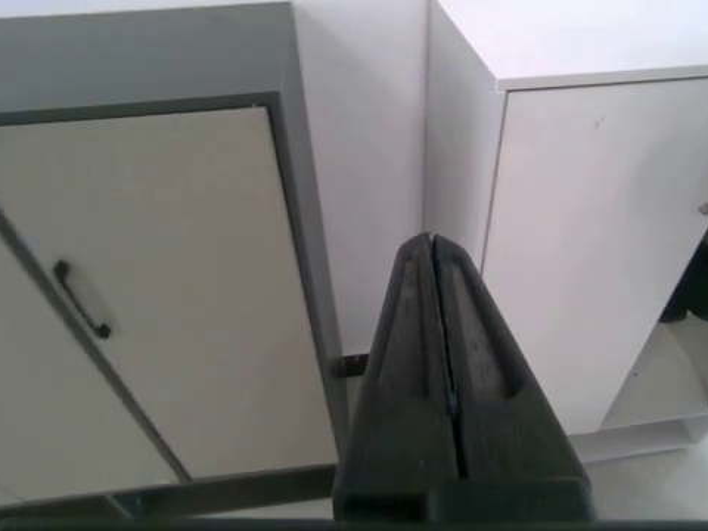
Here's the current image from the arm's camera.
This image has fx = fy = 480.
how far away is the spot at (21, 372) from the camera in this shot
Use cm. Roughly is fine. Number only.
Answer:
60
The spot at (640, 161) vs the spot at (75, 30): is the first one nearer the camera? (yes/no)
Answer:
Yes.
Can you tell if the spot at (608, 252) is more than 30 cm away from the camera? (yes/no)
Answer:
Yes.
Of the spot at (335, 108) and the spot at (627, 437), which one is farther from the camera?
Answer:
spot at (627, 437)
Estimate how far from the lens the spot at (34, 381) is. Use cm. Roughly is fine. Number only.
Answer:
62
Could you work out the distance between the spot at (335, 108) and the spot at (627, 437)? Use cm. Roughly is fine. Number only.
Answer:
85
